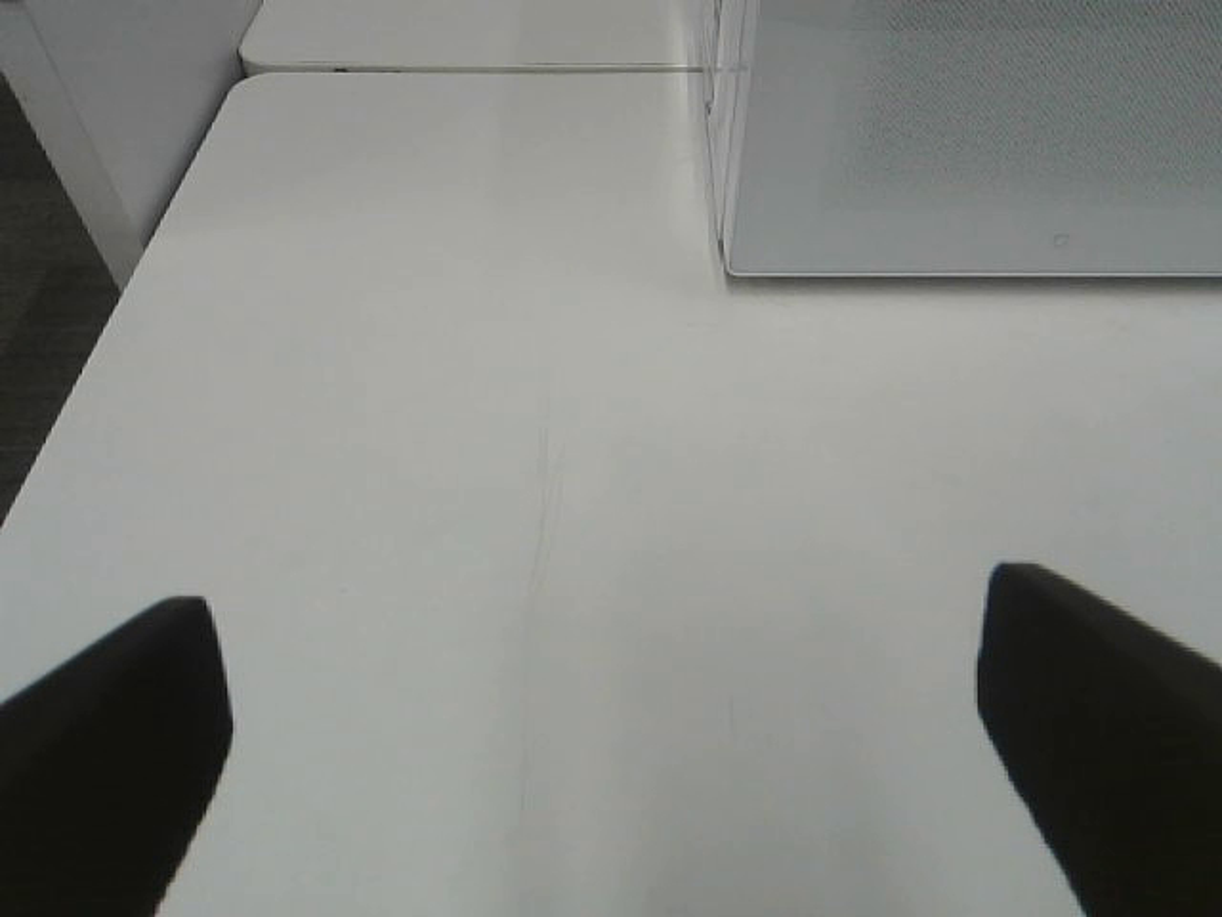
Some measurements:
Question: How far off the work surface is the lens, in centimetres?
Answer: 36.3

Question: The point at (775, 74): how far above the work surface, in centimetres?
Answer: 13.5

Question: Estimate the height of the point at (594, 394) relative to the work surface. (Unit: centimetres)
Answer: 0.0

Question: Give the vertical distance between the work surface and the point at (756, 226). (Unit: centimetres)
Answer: 4.7

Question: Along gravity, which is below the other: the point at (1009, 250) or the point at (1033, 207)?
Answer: point at (1009, 250)

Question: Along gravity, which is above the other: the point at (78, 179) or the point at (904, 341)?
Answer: point at (78, 179)

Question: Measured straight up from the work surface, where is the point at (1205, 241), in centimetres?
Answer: 3.7

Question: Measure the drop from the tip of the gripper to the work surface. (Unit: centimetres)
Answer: 25.1

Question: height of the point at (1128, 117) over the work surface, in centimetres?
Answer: 11.0

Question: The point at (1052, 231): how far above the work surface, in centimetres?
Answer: 4.2

